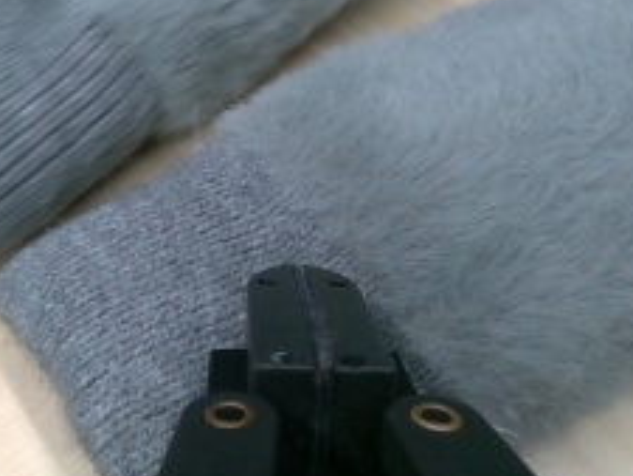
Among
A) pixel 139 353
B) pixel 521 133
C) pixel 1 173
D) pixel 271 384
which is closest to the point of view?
pixel 271 384

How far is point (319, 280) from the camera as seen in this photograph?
105 mm

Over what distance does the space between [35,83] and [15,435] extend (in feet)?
0.25

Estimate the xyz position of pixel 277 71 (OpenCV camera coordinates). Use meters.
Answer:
(-0.012, -0.047, 0.178)

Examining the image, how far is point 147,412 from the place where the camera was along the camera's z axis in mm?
92

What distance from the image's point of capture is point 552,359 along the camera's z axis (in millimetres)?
108

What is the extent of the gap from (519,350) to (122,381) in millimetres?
67

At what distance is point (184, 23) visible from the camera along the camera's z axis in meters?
0.14

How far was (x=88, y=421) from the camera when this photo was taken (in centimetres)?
9.1

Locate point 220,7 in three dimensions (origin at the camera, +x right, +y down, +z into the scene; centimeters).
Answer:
(-2.3, -5.5, 14.8)

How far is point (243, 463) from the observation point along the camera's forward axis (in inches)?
2.42

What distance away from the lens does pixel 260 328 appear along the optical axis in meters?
0.09

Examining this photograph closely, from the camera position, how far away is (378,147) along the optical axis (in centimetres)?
13.6

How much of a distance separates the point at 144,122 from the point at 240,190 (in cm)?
3.2

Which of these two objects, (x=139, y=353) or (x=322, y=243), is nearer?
(x=139, y=353)

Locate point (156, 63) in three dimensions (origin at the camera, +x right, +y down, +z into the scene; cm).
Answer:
(-3.7, -4.1, 14.1)

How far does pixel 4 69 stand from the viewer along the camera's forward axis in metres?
0.12

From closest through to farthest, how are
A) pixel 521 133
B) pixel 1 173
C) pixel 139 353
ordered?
pixel 139 353 < pixel 1 173 < pixel 521 133

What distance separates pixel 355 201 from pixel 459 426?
64mm

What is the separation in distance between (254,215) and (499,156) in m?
0.05

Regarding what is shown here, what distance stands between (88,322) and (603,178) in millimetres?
105

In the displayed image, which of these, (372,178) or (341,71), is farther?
(341,71)

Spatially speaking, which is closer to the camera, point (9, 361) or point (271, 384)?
point (271, 384)
